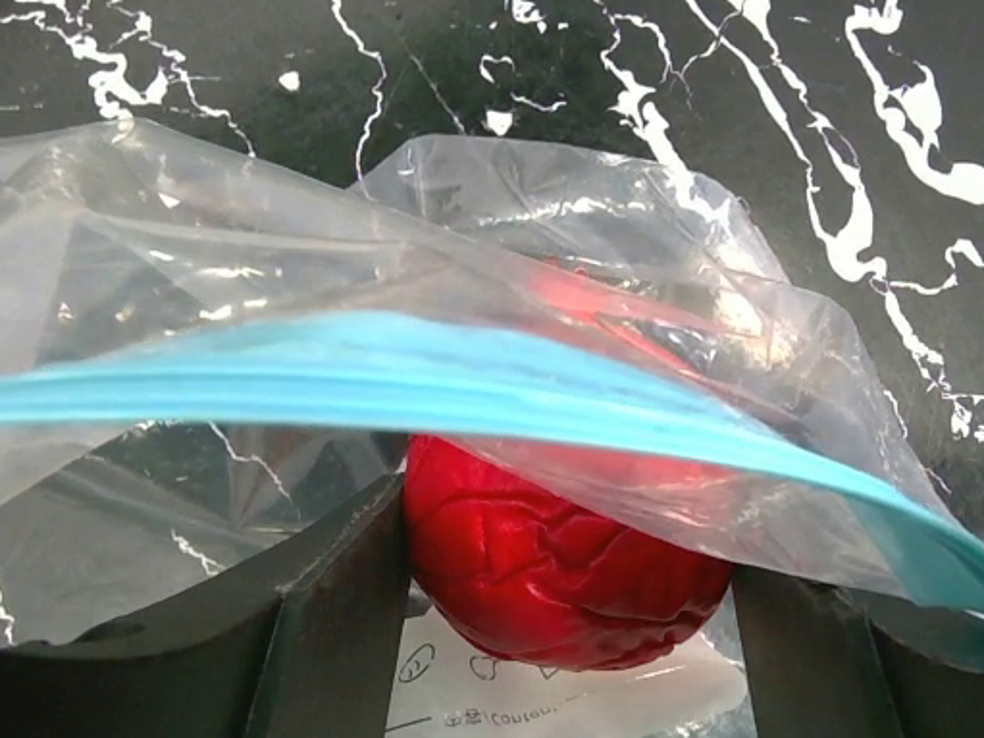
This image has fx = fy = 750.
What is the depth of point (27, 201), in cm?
15.8
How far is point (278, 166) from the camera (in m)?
0.17
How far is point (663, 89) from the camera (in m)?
0.20
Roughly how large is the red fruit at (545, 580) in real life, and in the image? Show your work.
True size ≈ 5.1 cm
Opposite edges: (409, 522), (683, 640)
Apparent size = √((683 − 409)² + (640 − 522)²) = 298 px
